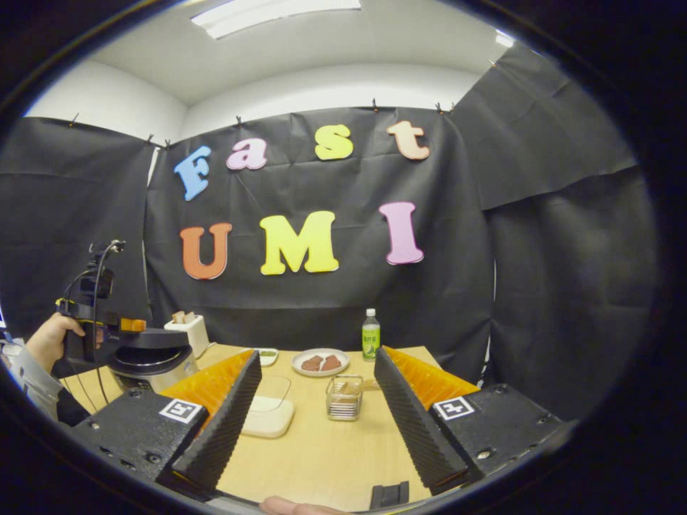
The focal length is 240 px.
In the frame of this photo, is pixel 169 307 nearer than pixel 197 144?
Yes

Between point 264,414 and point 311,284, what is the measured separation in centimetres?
67.2

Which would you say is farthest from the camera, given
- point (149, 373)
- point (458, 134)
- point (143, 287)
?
point (458, 134)

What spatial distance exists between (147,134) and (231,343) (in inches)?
65.70

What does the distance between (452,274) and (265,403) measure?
929 mm

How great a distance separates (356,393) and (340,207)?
33.85 inches

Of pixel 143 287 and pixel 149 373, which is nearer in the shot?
pixel 149 373

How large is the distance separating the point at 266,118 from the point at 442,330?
1.599 meters

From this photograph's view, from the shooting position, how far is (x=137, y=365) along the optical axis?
0.963 feet

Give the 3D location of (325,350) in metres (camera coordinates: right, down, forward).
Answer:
(-0.058, 0.393, 0.801)

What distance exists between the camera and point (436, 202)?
1.009 m

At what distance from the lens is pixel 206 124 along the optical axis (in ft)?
5.317

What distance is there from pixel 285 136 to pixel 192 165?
0.581 m

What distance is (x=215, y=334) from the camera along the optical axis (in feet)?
3.068

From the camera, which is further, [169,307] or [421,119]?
[421,119]

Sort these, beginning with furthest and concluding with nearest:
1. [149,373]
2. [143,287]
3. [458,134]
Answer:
[458,134] > [143,287] > [149,373]

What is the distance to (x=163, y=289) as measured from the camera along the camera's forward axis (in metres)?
0.947

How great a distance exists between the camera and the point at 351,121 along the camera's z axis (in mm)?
1085

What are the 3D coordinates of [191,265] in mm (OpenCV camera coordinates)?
(-747, 44, 973)

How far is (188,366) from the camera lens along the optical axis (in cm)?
40.8

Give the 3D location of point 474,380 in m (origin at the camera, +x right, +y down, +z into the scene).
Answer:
(0.751, 0.733, 0.944)

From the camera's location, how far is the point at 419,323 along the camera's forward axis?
3.229 ft

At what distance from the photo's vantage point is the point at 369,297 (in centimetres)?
98.0
